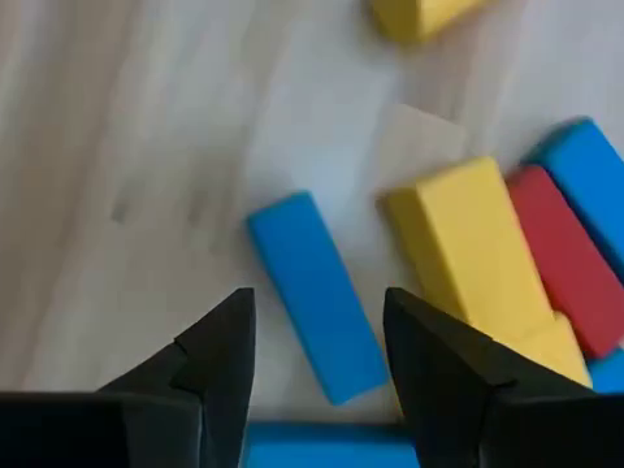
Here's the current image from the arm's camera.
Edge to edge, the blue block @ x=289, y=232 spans 2.5 centimeters.
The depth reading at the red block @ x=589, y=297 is 16.5 centimeters.
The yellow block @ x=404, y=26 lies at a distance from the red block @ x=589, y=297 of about 12.7 centimeters.
